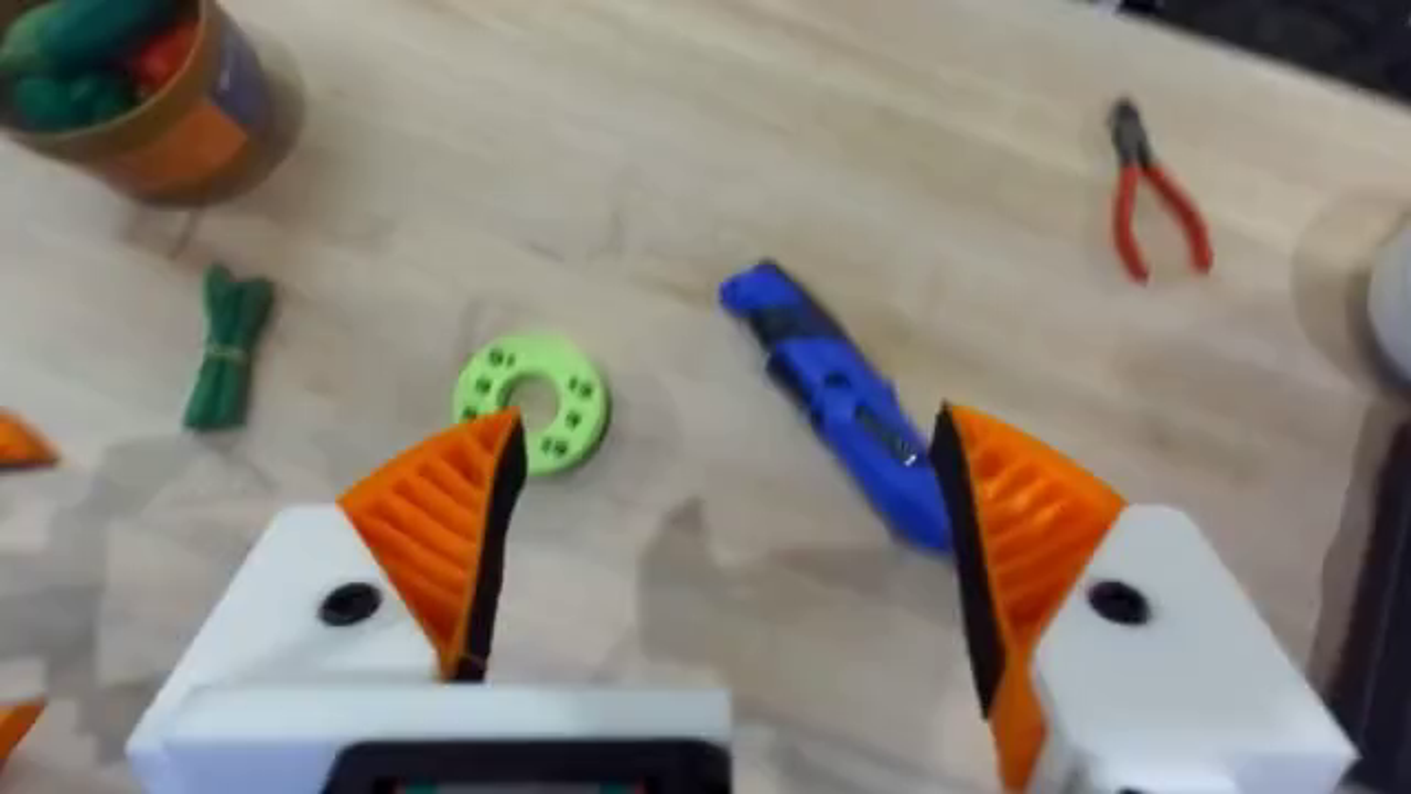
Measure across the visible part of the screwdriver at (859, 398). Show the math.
Real size ≈ 5.1 cm
Edges: (816, 432), (885, 379)
Size in pixels = √((885 − 816)² + (432 − 379)²) = 87 px
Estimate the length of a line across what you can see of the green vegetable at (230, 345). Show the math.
Real size ≈ 9.1 cm
Edges: (218, 430), (240, 279)
Size in pixels = √((240 − 218)² + (430 − 279)²) = 153 px
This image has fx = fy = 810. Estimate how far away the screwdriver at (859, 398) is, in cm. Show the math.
Distance = focal length × real size ÷ size in pixels = 810 × 5.1 ÷ 87 = 47.5 cm
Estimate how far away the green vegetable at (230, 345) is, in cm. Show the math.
Distance = focal length × real size ÷ size in pixels = 810 × 9.1 ÷ 153 = 48.2 cm
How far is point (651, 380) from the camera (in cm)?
50.1
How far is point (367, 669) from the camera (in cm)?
11.2
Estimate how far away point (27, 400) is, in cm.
48.6
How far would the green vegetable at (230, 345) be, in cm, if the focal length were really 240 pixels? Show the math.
Distance = focal length × real size ÷ size in pixels = 240 × 9.1 ÷ 153 = 14.3 cm
